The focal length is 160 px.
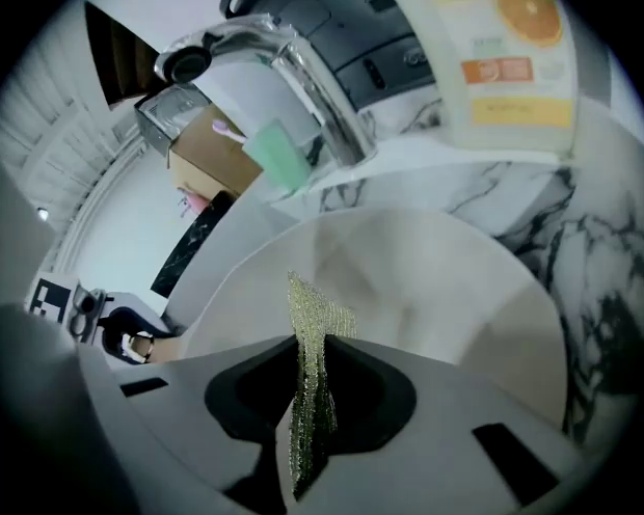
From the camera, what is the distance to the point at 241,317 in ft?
0.56

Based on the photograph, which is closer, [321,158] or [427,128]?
[427,128]

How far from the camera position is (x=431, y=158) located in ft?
0.32

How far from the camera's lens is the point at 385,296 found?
169 millimetres

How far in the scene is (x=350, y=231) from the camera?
17.7 cm

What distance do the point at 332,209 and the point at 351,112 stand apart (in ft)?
0.35

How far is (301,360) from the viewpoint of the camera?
0.300 ft

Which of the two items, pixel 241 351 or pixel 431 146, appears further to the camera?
pixel 431 146

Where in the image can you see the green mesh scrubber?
(319, 308)

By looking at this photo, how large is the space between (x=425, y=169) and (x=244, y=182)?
0.71 metres

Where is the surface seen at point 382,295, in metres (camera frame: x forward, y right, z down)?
(0.172, 0.070, 0.044)

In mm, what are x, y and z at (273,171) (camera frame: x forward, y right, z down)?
(208, -70, -126)

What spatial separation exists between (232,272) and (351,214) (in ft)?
0.51

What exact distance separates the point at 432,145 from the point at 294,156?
6.64 inches

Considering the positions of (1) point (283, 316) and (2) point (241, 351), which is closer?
(2) point (241, 351)

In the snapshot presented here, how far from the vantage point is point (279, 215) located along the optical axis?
0.27m

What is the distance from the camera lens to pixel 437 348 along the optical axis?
0.11m

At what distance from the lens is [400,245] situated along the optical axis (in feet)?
0.49
